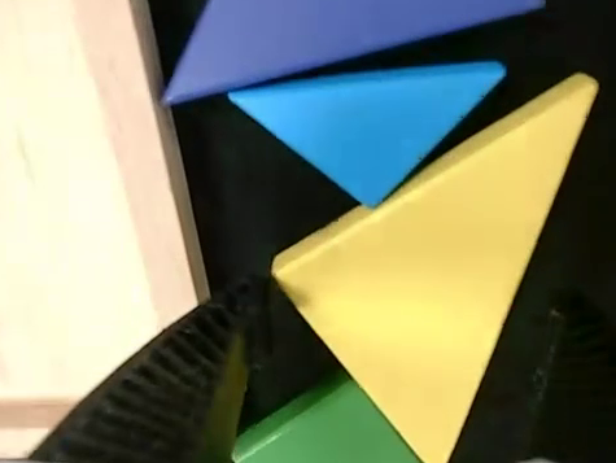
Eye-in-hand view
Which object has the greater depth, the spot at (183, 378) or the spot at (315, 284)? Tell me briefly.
I think the spot at (315, 284).
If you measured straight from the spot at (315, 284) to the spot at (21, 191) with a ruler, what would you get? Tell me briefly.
Best guess: 6.5cm.
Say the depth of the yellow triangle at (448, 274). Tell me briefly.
Roughly 12.2cm from the viewpoint.
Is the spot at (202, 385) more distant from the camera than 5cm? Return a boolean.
True
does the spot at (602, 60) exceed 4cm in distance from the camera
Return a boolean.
True
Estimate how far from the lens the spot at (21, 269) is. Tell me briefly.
Close to 13.3cm.
